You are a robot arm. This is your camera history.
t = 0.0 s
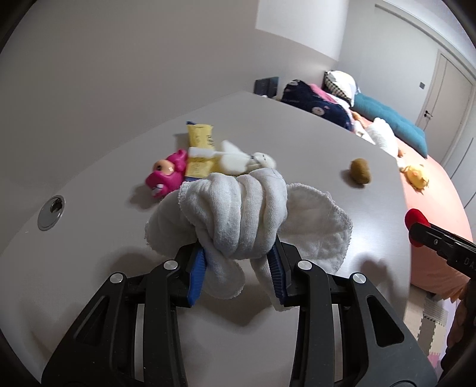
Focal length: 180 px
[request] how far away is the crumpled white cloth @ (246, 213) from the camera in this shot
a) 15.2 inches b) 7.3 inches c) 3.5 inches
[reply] c) 3.5 inches
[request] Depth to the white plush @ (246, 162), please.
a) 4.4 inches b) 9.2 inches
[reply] b) 9.2 inches
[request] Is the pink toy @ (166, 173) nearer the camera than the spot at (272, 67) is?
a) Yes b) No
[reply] a) Yes
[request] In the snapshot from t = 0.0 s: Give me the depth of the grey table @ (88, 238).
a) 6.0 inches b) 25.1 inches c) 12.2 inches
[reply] a) 6.0 inches
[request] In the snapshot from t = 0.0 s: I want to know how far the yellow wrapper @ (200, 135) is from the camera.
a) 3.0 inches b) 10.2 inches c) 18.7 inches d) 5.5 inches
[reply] b) 10.2 inches
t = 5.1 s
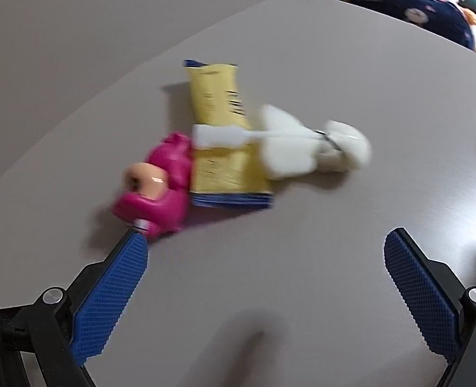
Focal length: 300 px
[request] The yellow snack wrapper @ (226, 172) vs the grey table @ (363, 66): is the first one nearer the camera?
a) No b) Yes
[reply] b) Yes
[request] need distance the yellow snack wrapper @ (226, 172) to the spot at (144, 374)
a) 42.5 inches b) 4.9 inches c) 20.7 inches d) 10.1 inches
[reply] b) 4.9 inches
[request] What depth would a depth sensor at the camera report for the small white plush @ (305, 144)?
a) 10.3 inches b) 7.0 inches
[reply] b) 7.0 inches
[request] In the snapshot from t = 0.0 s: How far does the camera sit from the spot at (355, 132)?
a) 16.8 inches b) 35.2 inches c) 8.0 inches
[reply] b) 35.2 inches
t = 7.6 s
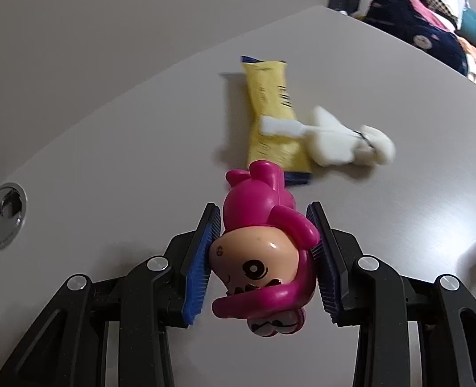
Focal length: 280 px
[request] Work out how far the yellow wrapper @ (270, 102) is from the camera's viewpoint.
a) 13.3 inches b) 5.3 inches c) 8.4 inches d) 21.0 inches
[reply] c) 8.4 inches
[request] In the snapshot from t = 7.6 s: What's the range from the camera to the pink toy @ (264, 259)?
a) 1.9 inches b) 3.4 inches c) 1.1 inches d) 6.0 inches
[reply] b) 3.4 inches
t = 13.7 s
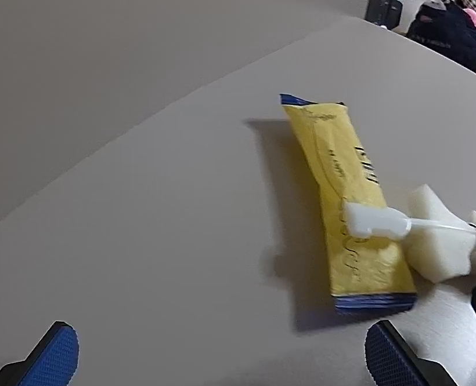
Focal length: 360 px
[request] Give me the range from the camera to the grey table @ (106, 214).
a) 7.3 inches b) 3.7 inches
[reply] a) 7.3 inches
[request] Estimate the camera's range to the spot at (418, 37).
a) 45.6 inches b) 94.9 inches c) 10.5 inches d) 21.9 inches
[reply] d) 21.9 inches
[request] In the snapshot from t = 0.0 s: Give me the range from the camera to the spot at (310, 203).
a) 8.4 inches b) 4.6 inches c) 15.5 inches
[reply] b) 4.6 inches
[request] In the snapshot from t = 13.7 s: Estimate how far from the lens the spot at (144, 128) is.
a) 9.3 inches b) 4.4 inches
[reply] a) 9.3 inches
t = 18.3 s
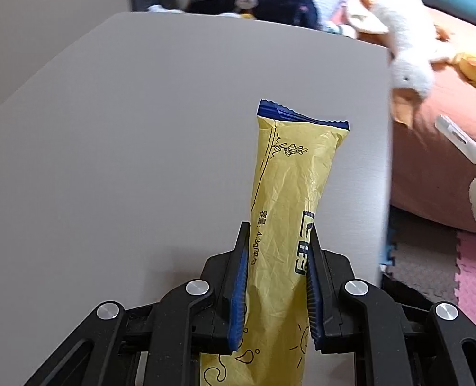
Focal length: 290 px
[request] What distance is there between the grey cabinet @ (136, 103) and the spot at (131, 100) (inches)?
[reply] 0.3 inches
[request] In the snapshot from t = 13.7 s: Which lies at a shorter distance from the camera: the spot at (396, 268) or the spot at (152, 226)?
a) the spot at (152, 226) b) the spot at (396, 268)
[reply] b) the spot at (396, 268)
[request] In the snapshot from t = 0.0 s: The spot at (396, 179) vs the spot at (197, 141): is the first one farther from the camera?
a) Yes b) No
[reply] a) Yes
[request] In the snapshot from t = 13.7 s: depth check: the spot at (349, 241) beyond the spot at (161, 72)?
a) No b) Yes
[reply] a) No
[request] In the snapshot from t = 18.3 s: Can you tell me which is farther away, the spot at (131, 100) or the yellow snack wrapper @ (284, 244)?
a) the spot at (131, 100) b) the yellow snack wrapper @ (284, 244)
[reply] a) the spot at (131, 100)
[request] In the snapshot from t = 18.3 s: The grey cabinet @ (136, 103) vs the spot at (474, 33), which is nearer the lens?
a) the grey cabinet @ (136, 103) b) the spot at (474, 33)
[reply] a) the grey cabinet @ (136, 103)
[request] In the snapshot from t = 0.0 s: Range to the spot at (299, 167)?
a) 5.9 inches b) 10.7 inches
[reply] b) 10.7 inches
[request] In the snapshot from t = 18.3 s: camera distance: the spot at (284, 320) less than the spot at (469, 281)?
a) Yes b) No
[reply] a) Yes
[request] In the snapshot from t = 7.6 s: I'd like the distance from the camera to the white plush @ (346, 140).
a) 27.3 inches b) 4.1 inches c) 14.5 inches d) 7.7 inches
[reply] d) 7.7 inches
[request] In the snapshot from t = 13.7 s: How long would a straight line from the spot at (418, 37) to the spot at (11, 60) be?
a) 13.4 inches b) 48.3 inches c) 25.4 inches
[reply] c) 25.4 inches
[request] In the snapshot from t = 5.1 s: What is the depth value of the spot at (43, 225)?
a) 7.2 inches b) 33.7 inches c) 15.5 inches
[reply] a) 7.2 inches
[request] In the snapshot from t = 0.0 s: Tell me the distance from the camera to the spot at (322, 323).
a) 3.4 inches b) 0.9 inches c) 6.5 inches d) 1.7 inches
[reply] d) 1.7 inches
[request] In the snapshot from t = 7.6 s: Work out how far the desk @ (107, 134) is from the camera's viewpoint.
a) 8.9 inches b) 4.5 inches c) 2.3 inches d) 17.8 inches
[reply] a) 8.9 inches
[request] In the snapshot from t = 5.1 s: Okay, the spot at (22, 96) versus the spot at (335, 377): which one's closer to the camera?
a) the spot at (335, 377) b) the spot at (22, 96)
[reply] a) the spot at (335, 377)
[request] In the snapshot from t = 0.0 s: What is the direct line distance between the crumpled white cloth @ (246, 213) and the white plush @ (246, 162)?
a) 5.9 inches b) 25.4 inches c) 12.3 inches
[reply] a) 5.9 inches
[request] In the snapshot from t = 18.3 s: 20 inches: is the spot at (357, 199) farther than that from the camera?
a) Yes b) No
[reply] b) No
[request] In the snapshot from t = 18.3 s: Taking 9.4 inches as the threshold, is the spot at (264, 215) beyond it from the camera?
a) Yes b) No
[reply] b) No
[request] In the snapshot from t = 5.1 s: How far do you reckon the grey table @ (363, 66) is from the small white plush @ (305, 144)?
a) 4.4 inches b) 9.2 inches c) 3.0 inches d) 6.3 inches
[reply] d) 6.3 inches
